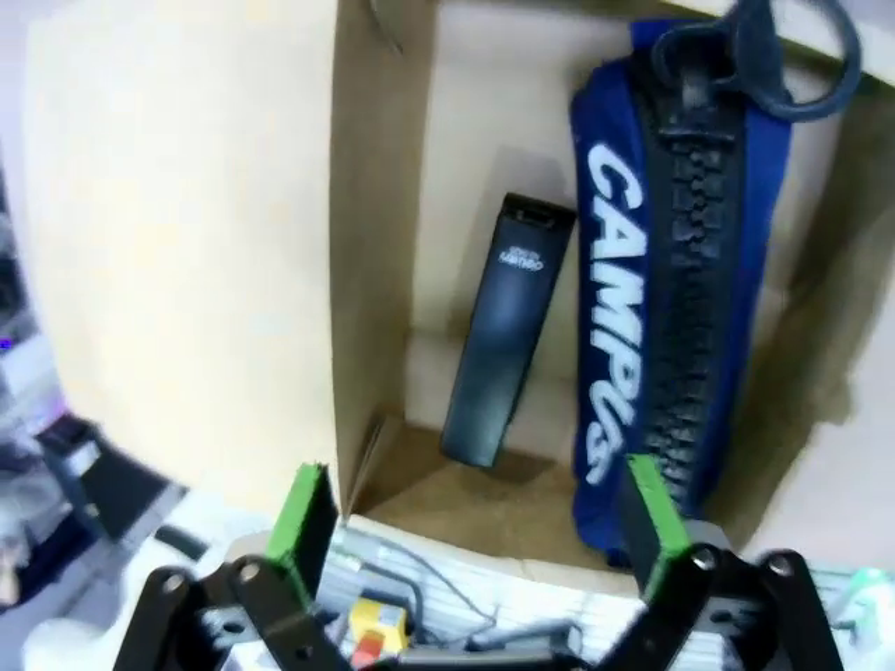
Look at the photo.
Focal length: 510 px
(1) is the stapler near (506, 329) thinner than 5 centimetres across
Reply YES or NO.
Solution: YES
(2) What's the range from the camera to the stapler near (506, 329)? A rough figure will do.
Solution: Approximately 21 centimetres.
